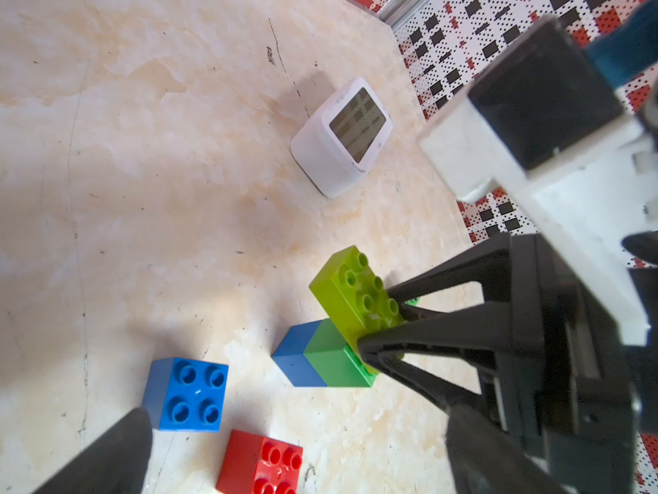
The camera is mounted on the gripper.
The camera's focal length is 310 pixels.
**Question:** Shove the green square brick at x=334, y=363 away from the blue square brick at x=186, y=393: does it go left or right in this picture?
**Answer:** right

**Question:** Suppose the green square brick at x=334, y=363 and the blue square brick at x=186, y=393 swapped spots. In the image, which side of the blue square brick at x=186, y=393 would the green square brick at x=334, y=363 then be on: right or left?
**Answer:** left

